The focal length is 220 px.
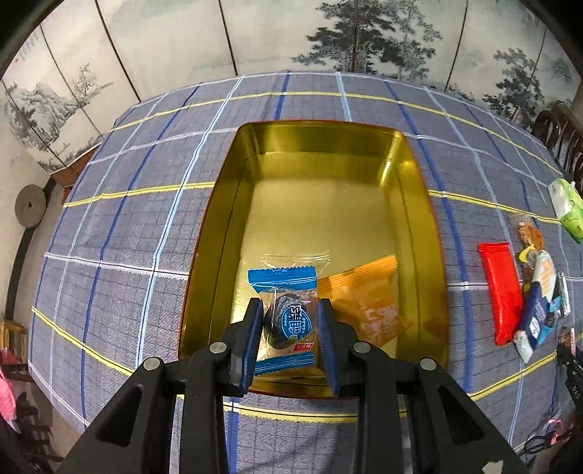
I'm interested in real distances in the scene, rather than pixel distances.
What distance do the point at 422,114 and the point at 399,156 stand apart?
190mm

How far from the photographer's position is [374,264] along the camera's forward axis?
0.16m

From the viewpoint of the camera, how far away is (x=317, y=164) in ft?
0.78

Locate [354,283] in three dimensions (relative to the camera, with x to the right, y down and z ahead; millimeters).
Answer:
(44, 24, 148)

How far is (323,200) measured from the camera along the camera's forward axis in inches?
8.59

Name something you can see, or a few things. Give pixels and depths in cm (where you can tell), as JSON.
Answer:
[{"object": "red packet", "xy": [503, 288]}, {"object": "gold tin", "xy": [419, 204], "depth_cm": 17.1}, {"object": "blue-wrapped dark snack", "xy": [286, 317], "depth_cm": 11.0}, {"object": "orange snack packet", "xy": [364, 299], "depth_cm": 13.8}]

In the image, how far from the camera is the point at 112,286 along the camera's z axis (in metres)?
0.19

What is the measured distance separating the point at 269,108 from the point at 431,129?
26.1cm

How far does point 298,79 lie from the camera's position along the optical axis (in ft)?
1.15

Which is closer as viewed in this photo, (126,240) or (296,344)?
(296,344)

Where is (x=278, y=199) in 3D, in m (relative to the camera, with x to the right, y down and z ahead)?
(-0.012, -0.048, 0.222)

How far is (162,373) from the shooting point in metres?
0.06

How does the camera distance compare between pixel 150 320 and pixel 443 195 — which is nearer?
pixel 150 320

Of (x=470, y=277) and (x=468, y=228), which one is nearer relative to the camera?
(x=470, y=277)

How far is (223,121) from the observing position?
29.6cm

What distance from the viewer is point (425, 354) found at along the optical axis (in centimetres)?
13.3

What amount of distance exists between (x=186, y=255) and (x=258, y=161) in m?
0.13

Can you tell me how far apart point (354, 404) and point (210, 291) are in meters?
0.15
